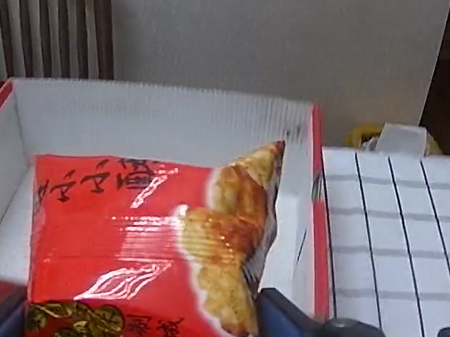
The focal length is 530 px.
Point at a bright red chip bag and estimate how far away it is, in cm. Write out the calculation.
Pixel: (146, 255)
Endpoints: (28, 290), (254, 297)
Apparent span = √((254 - 28)² + (297 - 290)²) = 226 px
Real span ≈ 5.2 cm
Distance from the camera = focal length · real span / apparent span = 530 · 5.2 / 226 = 12.2 cm
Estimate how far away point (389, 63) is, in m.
1.19
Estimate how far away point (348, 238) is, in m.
0.46
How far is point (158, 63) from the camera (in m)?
1.26
